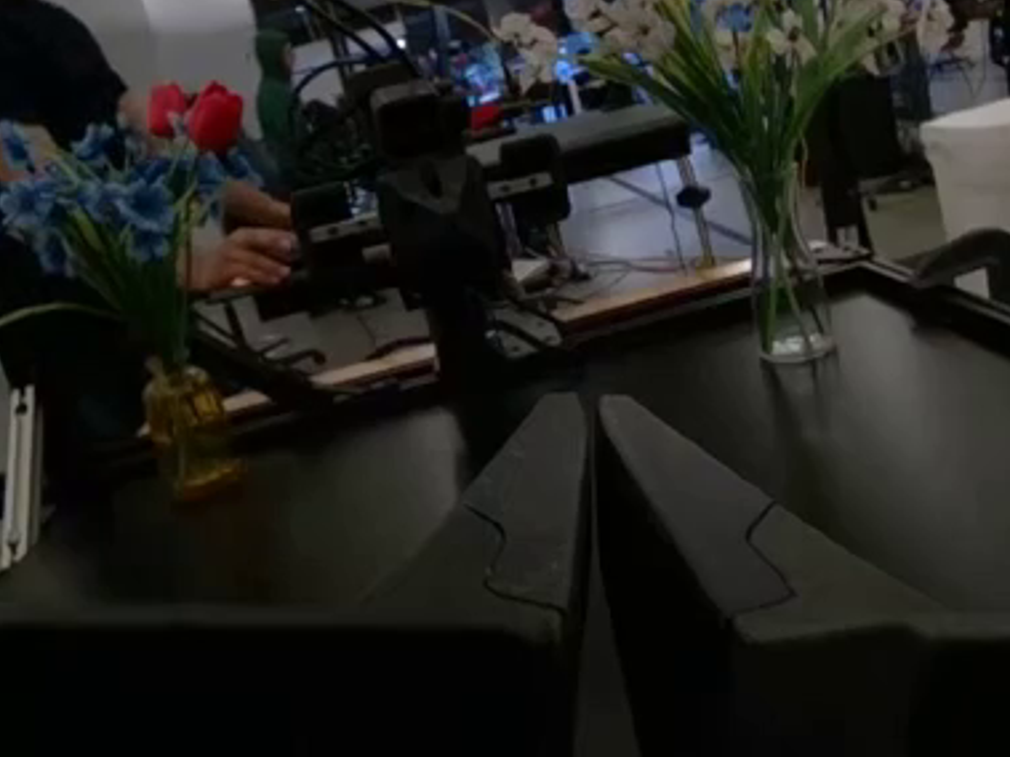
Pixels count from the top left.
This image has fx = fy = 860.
**If you were moving the amber vase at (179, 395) instead, would you move it left or right, as the camera sees it, to put it dead centre?**
right

**If this photo were rotated 180 degrees, would the white bin at (998, 147) end up left of centre?**
yes

**Would turning the camera right swing it toward or away from the amber vase?**
away from

